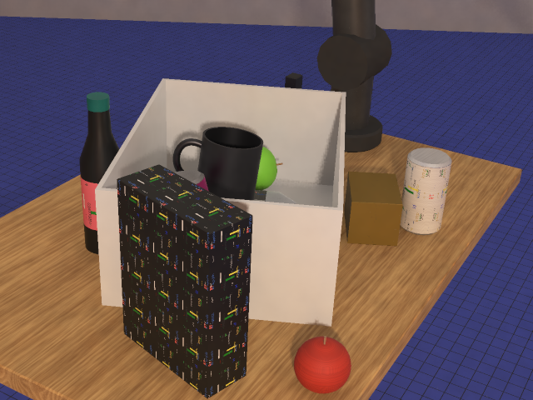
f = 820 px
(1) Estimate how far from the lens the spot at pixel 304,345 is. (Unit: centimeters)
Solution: Maybe 93.1 cm.
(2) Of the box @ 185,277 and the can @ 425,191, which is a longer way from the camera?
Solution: Probably the can.
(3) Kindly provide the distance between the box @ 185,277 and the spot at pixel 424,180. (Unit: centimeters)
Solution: About 48.4 cm apart.
